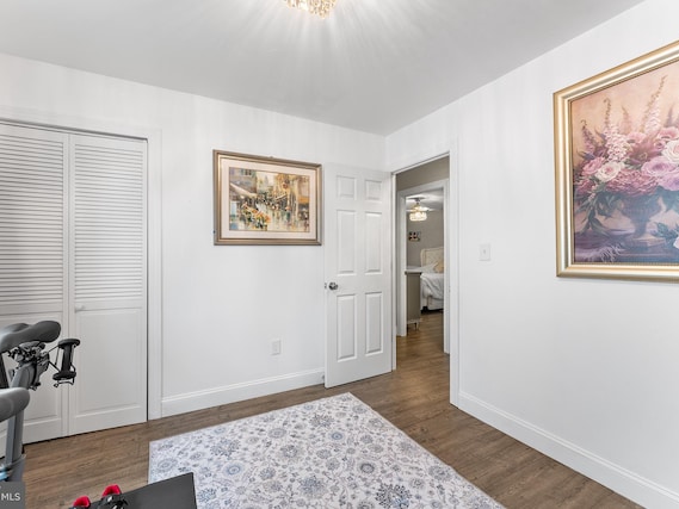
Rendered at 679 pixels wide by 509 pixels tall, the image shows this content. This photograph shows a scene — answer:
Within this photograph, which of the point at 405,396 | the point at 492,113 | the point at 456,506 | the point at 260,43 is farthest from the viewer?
the point at 405,396

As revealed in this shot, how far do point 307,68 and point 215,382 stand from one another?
8.17 ft

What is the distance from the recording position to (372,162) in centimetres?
349

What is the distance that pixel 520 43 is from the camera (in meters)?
2.03

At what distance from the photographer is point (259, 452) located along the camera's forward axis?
2.03m

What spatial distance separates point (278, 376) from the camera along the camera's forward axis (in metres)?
2.94

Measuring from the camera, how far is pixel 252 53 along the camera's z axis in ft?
6.73

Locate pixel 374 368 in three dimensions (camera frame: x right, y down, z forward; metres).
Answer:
(0.34, 1.15, 3.33)

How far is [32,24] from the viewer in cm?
174

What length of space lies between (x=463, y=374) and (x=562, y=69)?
2.20 metres

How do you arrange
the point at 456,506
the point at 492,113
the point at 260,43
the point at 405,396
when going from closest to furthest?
the point at 456,506 < the point at 260,43 < the point at 492,113 < the point at 405,396

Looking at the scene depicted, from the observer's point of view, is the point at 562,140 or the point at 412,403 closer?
the point at 562,140

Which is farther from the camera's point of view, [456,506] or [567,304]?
[567,304]

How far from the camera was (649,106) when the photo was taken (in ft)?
5.60

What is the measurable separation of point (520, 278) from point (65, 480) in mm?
2994

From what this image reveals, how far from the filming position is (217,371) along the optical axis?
266cm

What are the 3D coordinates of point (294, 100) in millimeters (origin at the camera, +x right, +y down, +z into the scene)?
(-383, -1276, 2709)

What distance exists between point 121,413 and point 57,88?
2301mm

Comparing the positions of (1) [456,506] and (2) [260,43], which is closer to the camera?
(1) [456,506]

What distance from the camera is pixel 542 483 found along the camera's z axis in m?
1.85

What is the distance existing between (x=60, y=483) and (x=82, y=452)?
0.30m

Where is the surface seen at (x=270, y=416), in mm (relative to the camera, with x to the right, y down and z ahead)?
(-529, 1226, 2462)

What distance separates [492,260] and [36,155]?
323 centimetres
